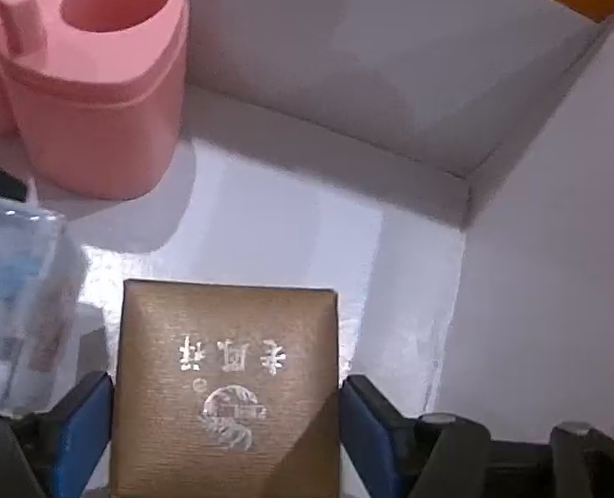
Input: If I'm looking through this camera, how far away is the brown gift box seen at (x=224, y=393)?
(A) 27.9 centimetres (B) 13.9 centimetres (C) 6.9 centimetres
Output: (B)
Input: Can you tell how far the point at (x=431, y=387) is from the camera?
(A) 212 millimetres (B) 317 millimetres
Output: (A)
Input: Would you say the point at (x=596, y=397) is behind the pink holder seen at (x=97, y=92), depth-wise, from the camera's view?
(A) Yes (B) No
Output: (B)
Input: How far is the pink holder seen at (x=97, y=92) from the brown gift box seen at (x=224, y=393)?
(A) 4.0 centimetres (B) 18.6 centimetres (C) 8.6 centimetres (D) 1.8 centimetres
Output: (C)
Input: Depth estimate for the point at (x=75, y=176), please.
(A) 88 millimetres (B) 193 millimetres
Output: (B)
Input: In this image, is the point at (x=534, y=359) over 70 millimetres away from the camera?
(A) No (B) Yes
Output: (B)
